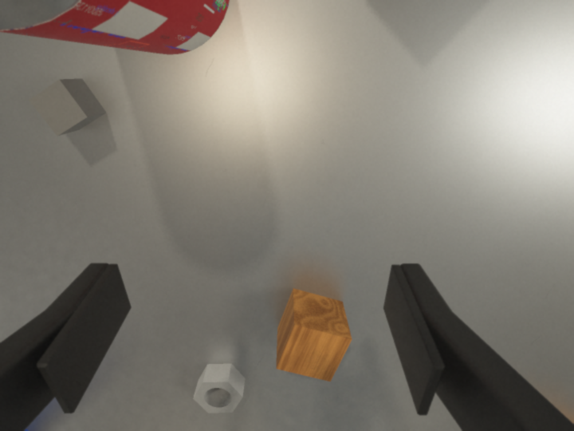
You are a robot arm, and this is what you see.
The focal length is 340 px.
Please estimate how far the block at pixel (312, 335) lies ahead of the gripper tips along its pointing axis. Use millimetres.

To be level with the block at pixel (312, 335), the gripper must still advance 64 mm.

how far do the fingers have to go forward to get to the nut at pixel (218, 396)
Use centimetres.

Projected onto the approach axis, the distance from the fingertips to the nut at pixel (218, 396) comes to 8.1 cm.

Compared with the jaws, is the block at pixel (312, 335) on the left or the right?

In the photo, the block at pixel (312, 335) is found to the right of the gripper.

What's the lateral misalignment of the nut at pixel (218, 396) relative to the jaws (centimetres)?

Centering the tool tip on the nut at pixel (218, 396) calls for a sideways translation of 4.4 cm left.

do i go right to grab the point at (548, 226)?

Yes.

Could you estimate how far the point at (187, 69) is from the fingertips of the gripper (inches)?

The gap between the jaw tips and the point at (187, 69) is about 5.3 in.

